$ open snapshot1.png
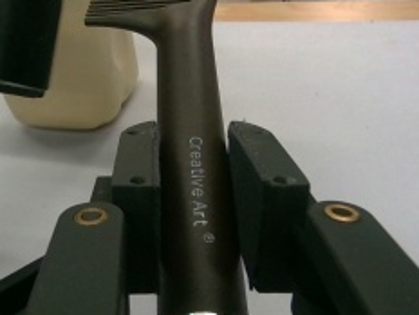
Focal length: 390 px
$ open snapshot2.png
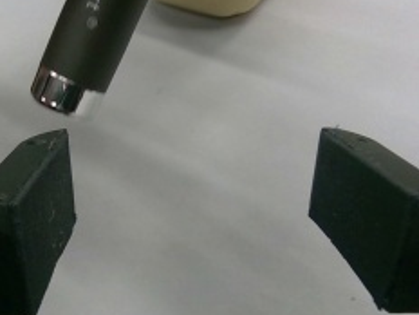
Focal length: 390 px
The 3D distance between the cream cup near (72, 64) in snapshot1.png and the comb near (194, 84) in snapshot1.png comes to 15.7 centimetres.
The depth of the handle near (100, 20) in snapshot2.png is 9.6 centimetres.
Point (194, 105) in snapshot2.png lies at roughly 21.0 centimetres from the camera.
